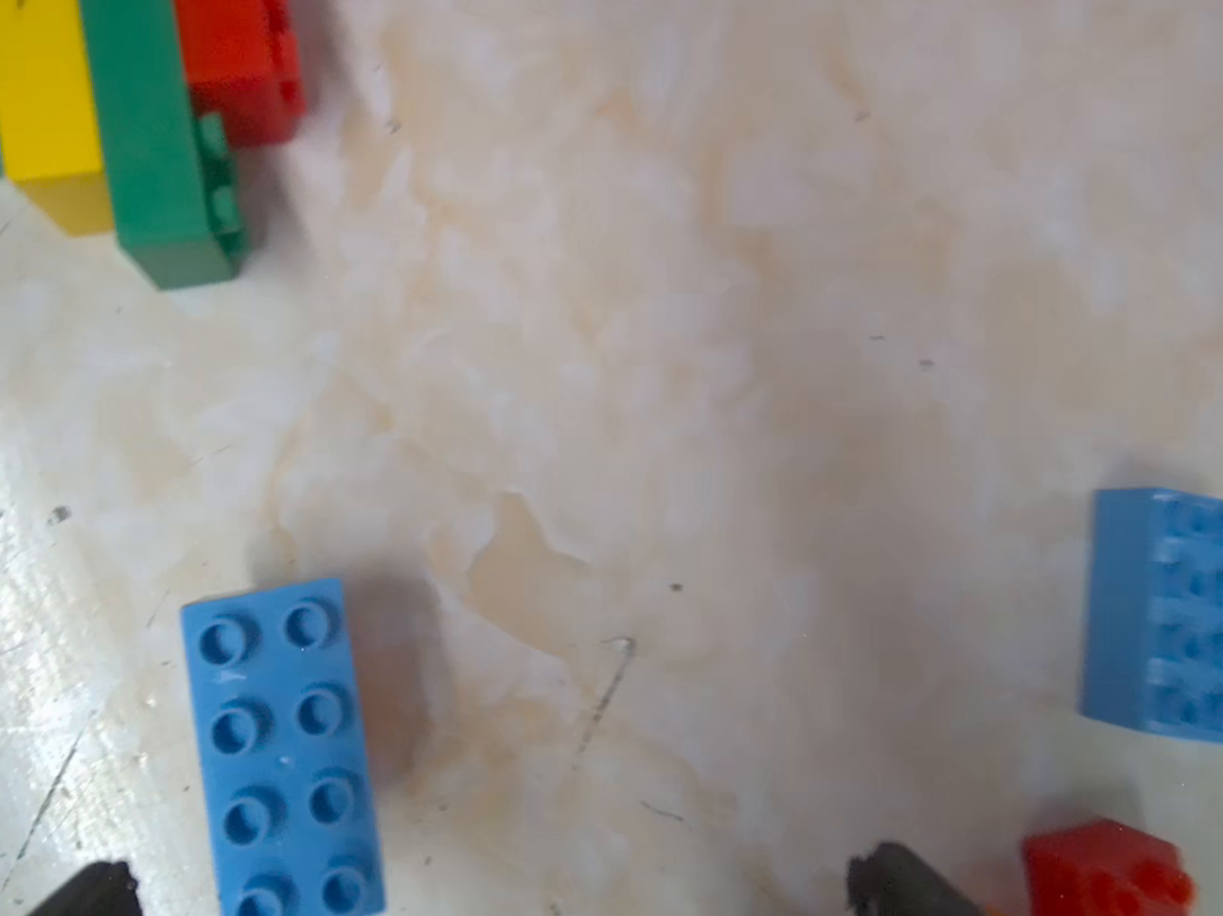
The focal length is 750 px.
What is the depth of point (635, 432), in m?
0.207
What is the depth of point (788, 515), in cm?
21.3
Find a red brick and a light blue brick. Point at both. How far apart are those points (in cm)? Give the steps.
Red brick: at (1112, 904), depth ≈ 19.6 cm
Light blue brick: at (281, 766), depth ≈ 14.8 cm
Offset across the image ≈ 21.0 cm
Depth offset = 19.6 - 14.8 = 4.8 cm
Total distance = sqrt(offset across the image^2 + depth offset^2) = sqrt(21.0^2 + 4.8^2) = 21.5 cm
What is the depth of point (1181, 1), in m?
0.252
